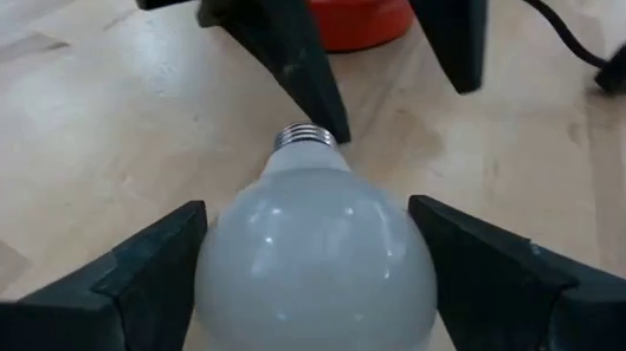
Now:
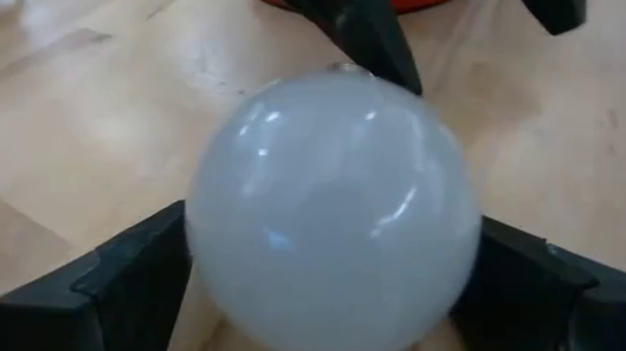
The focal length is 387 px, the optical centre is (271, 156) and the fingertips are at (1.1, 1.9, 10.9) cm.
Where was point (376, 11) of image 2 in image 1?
[317, 72]
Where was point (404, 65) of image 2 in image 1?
[336, 118]
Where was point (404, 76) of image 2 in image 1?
[336, 127]
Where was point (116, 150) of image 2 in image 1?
[74, 164]
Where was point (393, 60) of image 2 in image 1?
[329, 112]
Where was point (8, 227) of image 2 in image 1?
out of view
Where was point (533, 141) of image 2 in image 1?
[435, 182]
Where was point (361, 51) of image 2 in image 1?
[303, 98]
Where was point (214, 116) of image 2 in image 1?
[169, 138]
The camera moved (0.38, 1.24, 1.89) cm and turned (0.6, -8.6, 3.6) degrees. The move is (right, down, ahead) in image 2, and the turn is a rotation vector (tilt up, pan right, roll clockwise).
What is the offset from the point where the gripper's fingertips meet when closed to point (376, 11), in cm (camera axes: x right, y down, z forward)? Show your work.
In image 1: (317, 72)
Lens distortion: small
With the camera's turn undone = (317, 72) rotated by (-0.6, 8.6, -3.6) degrees = (372, 69)
Parallax in y = 69 - 11 = 58 px
Pixels from centre = 69 - 156 = -87 px
Depth = (focal length * move down - pixels from centre * move ahead) / parallax = (387 * 1.24 - (-87) * 1.89) / 58 = (479.88 - (-164.43)) / 58 = 644.31 / 58 = 11.1 cm
Right of the camera = (x - centre x) * depth / focal length = (376 - 271) * 11.1 / 387 = 3.0 cm
Down from the camera = (y - centre y) * depth / focal length = (11 - 156) * 11.1 / 387 = -4.2 cm
Offset = (right, down, depth) - fingertips = (3.0, -4.2, 11.1) - (1.1, 1.9, 10.9) = (1.9, -6.1, 0.2) cm
Is that point where the fingertips would close? no
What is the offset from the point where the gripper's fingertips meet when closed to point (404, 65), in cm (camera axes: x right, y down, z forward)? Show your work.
In image 1: (336, 118)
Lens distortion: small
With the camera's turn undone = (336, 118) rotated by (-0.6, 8.6, -3.6) degrees = (395, 115)
Parallax in y = 115 - 65 = 50 px
Pixels from centre = 115 - 156 = -41 px
Depth = (focal length * move down - pixels from centre * move ahead) / parallax = (387 * 1.24 - (-41) * 1.89) / 50 = (479.88 - (-77.49)) / 50 = 557.37 / 50 = 11.1 cm
Right of the camera = (x - centre x) * depth / focal length = (404 - 271) * 11.1 / 387 = 3.8 cm
Down from the camera = (y - centre y) * depth / focal length = (65 - 156) * 11.1 / 387 = -2.6 cm
Offset = (right, down, depth) - fingertips = (3.8, -2.6, 11.1) - (1.1, 1.9, 10.9) = (2.7, -4.5, 0.2) cm
Is that point where the fingertips would close? no
